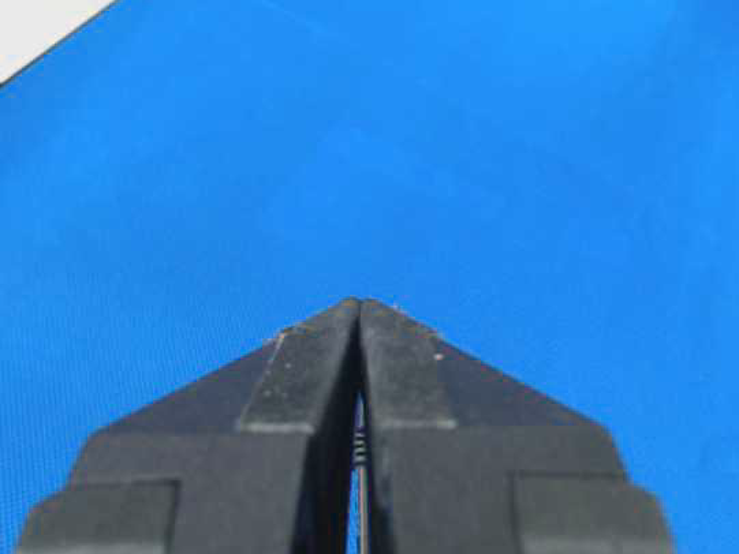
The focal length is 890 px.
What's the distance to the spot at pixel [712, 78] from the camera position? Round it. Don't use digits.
forty-three centimetres

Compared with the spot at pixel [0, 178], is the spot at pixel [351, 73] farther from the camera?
yes

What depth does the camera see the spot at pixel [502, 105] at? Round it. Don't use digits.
thirty-eight centimetres

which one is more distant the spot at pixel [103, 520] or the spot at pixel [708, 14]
the spot at pixel [708, 14]

